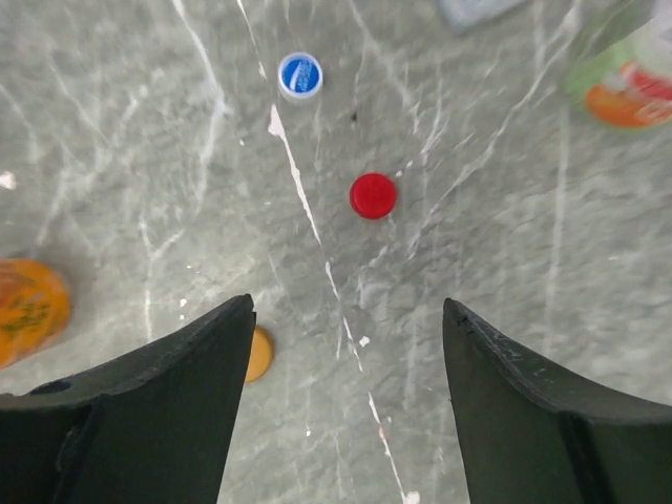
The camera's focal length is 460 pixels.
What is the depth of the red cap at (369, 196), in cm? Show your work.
Actual span ≈ 3.2 cm
Opposite edges: (350, 196), (396, 196)
Apparent span = 396 − 350 = 46 px
Depth = focal length × actual span ÷ apparent span = 460 × 3.2 ÷ 46 = 32.0 cm
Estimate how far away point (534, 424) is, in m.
0.068
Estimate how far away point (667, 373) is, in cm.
35.9
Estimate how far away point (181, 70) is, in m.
0.303
